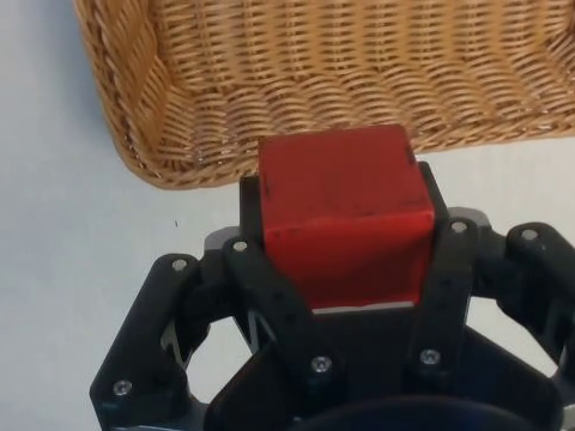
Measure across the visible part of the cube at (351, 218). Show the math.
True span: about 4.2 cm
Edge pixels: (263, 226), (435, 212)
Span in pixels = sqrt((435 - 263)^2 + (226 - 212)^2) = 173 px
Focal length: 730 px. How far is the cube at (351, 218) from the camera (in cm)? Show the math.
Distance from the camera = focal length * true span / span in pixels = 730 * 4.2 / 173 = 17.7 cm
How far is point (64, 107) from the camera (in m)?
0.44
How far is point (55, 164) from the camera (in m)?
0.47
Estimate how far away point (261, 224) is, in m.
0.18
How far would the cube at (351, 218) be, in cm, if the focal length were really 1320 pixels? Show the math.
Distance from the camera = focal length * true span / span in pixels = 1320 * 4.2 / 173 = 32.0 cm
